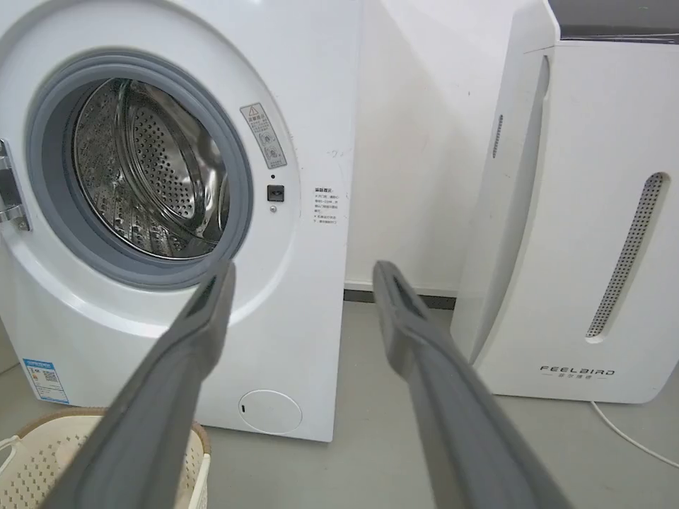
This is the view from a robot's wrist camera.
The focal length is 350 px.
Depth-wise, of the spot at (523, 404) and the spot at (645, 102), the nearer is the spot at (645, 102).
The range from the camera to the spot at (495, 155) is 27.8 in.
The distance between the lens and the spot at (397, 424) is 28.2 in.
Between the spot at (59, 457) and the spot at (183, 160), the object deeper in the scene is the spot at (183, 160).
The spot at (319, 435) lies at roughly 24.6 in from the camera.
